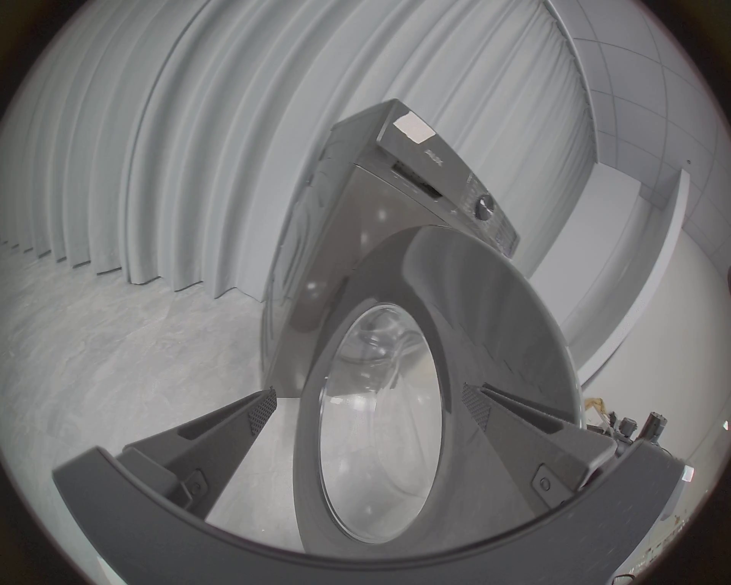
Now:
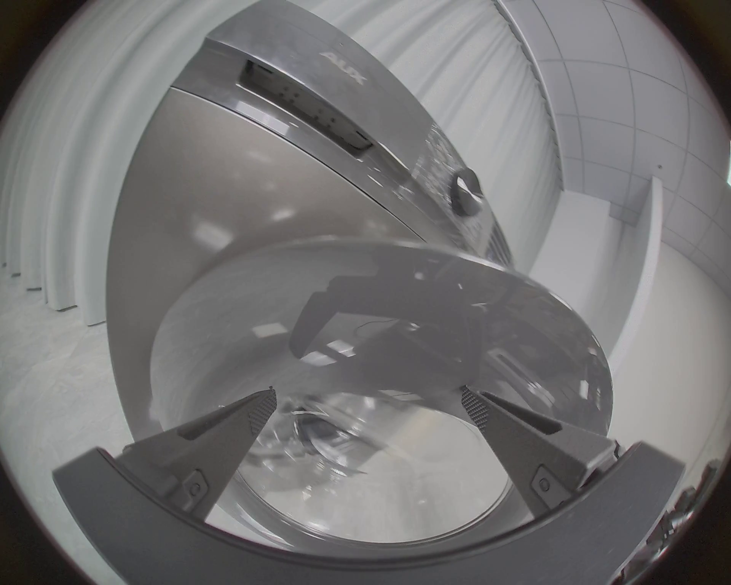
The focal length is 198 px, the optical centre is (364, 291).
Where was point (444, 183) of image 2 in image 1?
[473, 205]
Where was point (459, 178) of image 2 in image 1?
[481, 200]
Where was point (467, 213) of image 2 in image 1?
[483, 218]
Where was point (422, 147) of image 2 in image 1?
[463, 189]
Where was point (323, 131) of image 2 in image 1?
[422, 190]
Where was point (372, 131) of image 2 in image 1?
[442, 190]
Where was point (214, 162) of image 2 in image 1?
[379, 207]
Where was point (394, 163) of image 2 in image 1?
[450, 201]
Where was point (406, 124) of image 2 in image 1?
[457, 180]
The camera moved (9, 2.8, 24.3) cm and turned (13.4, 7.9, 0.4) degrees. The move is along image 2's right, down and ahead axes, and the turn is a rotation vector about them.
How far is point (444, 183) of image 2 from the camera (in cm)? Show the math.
Same point in image 1: (473, 205)
Lens distortion: too large to triangulate
Estimated depth ≈ 20.0 cm
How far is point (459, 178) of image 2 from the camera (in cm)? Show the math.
Same point in image 1: (481, 200)
Lens distortion: too large to triangulate
Estimated depth ≈ 20.2 cm
